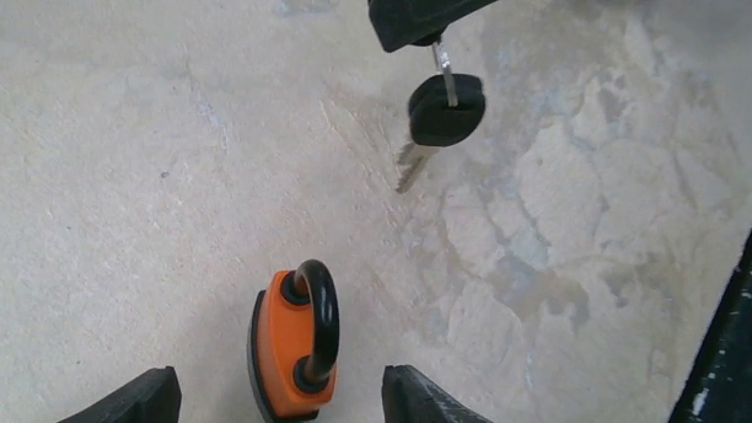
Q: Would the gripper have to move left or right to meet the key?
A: right
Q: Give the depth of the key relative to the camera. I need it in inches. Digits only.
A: 6.2
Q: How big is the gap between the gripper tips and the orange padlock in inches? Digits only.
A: 0.5
